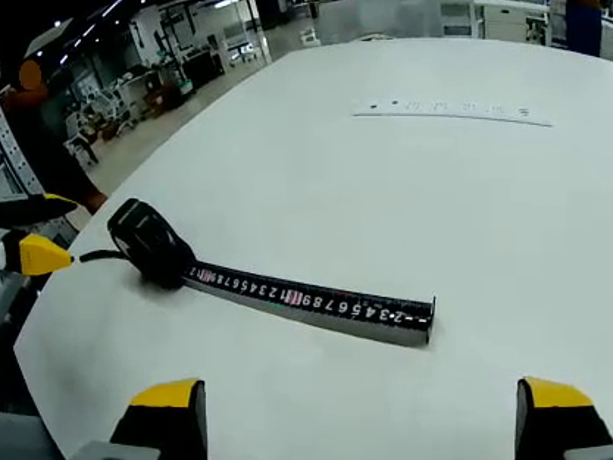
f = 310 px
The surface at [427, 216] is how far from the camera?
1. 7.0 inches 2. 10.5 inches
2

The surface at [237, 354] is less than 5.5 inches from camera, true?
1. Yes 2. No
2

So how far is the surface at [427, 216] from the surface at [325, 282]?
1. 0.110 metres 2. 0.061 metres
1

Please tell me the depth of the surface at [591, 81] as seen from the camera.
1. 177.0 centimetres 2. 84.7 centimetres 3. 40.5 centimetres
3

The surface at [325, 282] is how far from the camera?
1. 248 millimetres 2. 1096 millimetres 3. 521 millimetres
1

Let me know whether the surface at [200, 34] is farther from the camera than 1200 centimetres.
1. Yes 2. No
2

